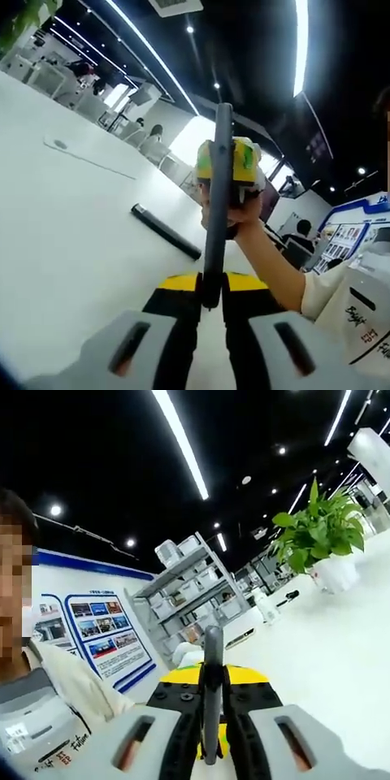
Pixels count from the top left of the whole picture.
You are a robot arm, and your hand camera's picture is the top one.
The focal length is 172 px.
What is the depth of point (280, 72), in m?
2.035
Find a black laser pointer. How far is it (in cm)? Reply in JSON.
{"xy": [166, 231], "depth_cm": 28.9}
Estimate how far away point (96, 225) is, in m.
0.178
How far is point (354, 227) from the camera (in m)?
2.097
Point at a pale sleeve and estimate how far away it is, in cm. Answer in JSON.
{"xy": [325, 294], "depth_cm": 24.9}
